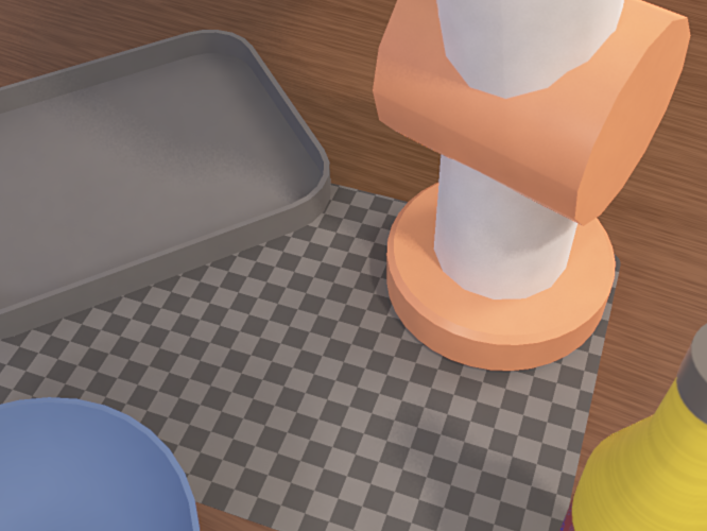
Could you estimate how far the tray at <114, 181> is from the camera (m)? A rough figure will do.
0.63
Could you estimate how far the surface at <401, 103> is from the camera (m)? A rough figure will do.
0.43
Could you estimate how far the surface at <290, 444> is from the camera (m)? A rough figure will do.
0.49
